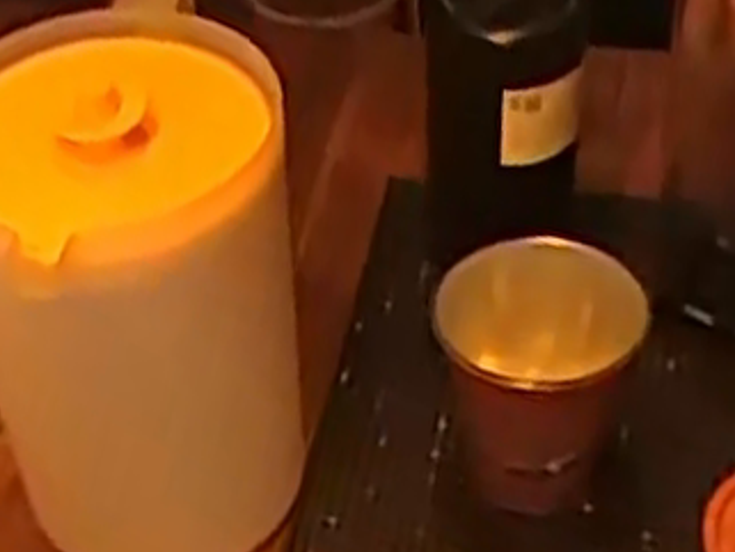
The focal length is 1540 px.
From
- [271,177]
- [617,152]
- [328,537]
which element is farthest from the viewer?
[617,152]

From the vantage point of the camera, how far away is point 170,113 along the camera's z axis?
0.59 metres

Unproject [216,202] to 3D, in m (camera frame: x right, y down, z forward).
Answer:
(-0.054, -0.026, 0.553)

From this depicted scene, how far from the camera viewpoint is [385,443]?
72.6cm

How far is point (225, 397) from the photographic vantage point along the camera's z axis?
60.4 cm

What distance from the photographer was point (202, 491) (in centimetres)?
63.1

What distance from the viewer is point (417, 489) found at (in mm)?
705

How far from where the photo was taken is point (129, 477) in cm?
62.9

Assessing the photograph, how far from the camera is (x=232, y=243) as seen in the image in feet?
1.84

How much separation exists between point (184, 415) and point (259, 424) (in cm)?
3.1

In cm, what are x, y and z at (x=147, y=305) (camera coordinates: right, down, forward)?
(-8.2, 1.1, 57.0)

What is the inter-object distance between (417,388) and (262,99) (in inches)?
8.20

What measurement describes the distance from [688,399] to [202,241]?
0.28 m

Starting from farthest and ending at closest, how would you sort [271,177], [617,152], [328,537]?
[617,152]
[328,537]
[271,177]

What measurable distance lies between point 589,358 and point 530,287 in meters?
0.05

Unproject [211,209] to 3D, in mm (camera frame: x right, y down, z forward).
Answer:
(-56, -24, 553)

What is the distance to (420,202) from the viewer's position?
828 mm

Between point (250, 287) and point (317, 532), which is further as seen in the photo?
point (317, 532)

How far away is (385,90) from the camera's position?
958 mm

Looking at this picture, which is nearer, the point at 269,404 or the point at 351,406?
the point at 269,404

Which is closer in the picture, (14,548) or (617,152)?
(14,548)

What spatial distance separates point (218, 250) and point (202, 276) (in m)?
0.01

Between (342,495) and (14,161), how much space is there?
9.51 inches
